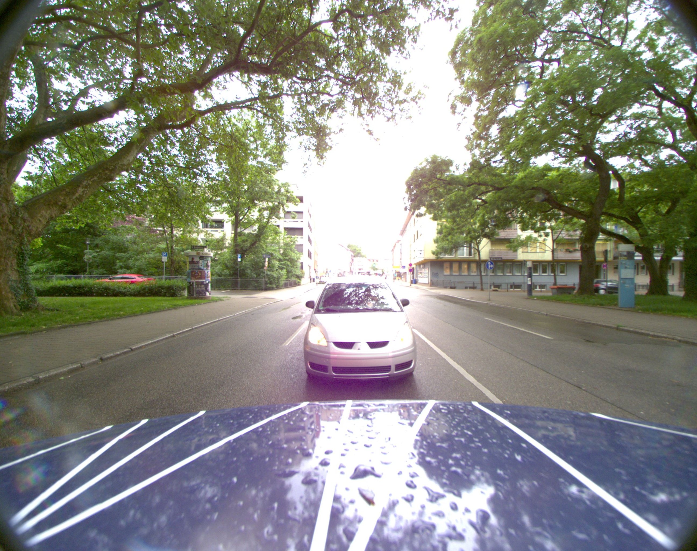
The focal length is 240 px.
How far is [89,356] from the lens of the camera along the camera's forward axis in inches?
204

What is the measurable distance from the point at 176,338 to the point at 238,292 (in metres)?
16.6

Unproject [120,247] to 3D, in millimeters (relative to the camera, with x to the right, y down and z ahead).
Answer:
(-23684, -3196, 25231)

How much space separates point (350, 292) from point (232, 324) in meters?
5.96

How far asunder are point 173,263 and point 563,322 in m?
32.5

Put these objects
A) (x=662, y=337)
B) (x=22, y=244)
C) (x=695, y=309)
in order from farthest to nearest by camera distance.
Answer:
1. (x=695, y=309)
2. (x=22, y=244)
3. (x=662, y=337)

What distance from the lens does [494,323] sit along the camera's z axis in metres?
8.70

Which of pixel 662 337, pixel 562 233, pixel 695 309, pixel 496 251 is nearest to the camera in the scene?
pixel 662 337

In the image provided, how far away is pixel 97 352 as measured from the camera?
5.40 meters

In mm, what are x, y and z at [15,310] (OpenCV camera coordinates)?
(-9618, 939, 7047)

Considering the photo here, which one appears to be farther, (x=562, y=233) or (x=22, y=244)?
(x=562, y=233)

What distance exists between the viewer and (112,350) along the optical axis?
5.50m

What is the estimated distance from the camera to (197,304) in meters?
12.7

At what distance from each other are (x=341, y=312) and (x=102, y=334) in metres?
6.88

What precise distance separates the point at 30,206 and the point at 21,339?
4.61m

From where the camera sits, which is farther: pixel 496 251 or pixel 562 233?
pixel 496 251

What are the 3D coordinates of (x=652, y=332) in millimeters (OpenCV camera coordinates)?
(8757, 1573, 7085)

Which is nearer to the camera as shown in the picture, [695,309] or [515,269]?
[695,309]

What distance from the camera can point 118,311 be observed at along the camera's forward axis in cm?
925

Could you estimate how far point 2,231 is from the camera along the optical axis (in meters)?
6.75

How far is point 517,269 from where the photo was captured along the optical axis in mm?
35179

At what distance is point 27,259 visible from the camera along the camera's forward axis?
24.1 ft

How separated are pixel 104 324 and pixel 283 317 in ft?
18.3
